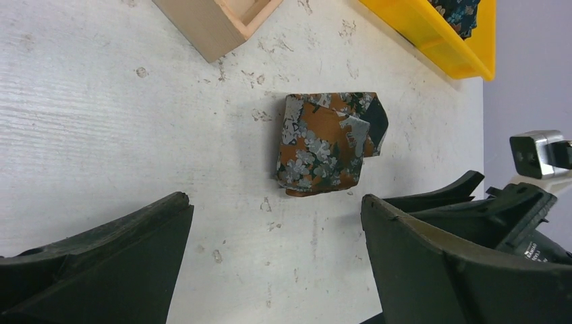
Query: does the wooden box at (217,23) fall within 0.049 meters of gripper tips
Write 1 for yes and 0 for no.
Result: 0
